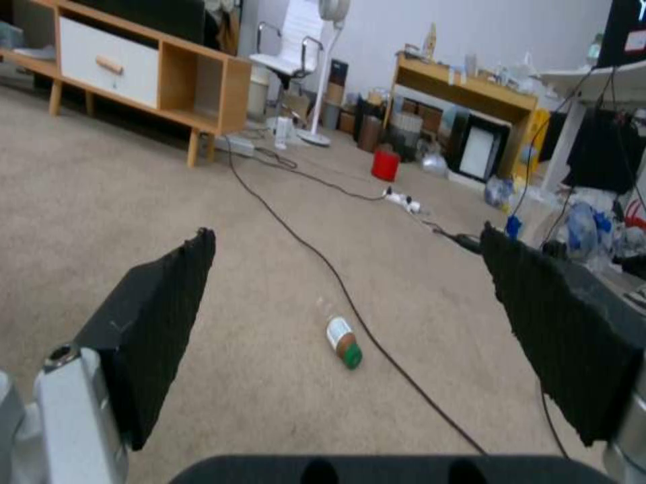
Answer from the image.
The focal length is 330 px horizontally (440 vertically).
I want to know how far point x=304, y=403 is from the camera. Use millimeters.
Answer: I'd estimate 574 mm.
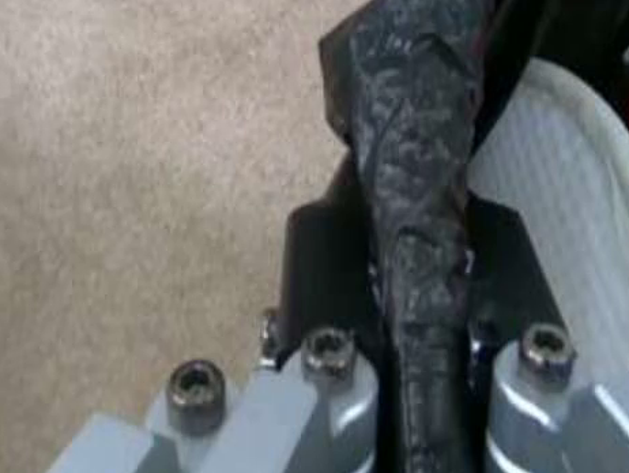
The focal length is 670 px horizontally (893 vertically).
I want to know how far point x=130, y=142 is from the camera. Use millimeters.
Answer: I'd estimate 633 mm.
